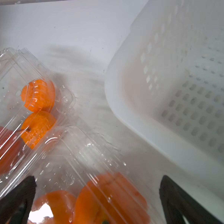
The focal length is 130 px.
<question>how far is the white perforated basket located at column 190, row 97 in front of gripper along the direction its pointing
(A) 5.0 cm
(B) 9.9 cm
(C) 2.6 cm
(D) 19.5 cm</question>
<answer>B</answer>
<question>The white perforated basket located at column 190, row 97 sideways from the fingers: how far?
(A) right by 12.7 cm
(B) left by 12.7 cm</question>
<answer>A</answer>
